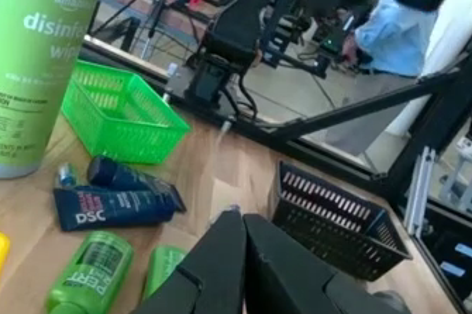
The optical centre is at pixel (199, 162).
1. What would the coordinates of the green bottle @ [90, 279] be in the camera's reference frame (x right, y up, z backward), in mm?
(-71, -77, -301)
